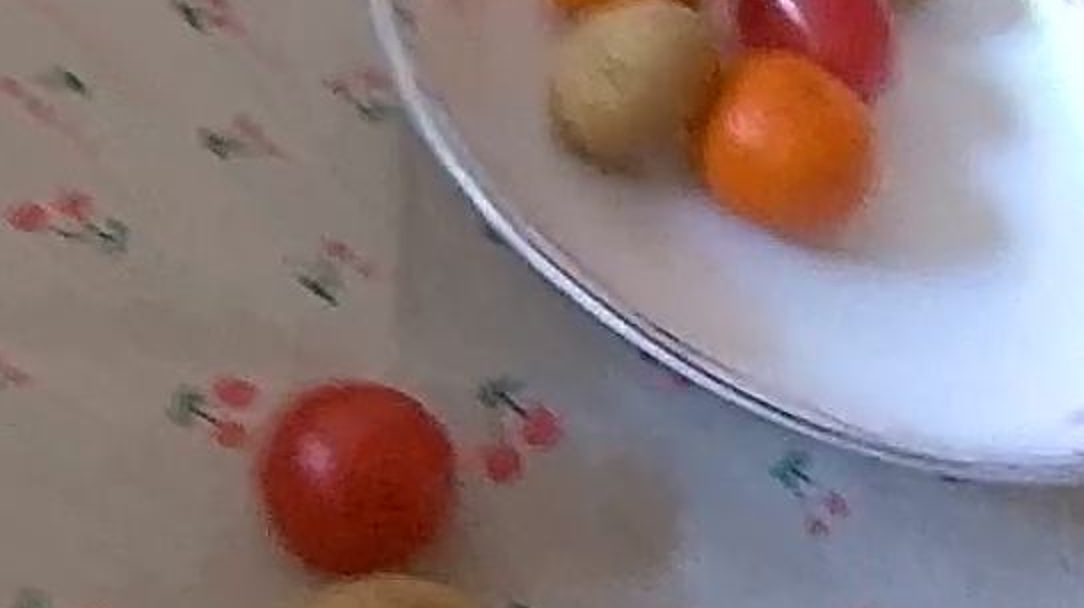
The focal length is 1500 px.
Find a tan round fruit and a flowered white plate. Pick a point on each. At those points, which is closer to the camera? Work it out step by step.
Tan round fruit: pixel (629, 87), depth ≈ 24.1 cm
Flowered white plate: pixel (1073, 267), depth ≈ 28.2 cm
Depths: 24.1 < 28.2
Closer: tan round fruit
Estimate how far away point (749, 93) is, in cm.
24.6
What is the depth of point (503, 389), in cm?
23.5
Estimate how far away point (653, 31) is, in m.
0.241
